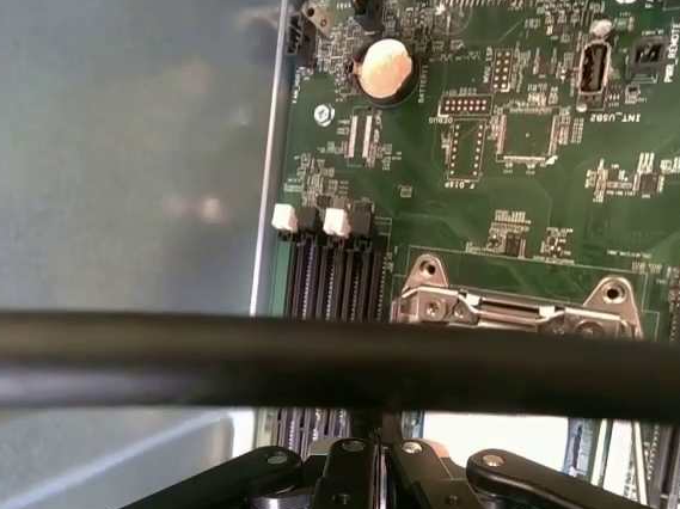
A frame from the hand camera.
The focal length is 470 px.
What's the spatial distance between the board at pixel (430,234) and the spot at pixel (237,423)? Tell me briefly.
~10.7 cm
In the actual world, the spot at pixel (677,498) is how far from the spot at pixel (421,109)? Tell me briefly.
About 14.0 cm apart.
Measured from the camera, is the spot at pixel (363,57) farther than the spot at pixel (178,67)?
yes
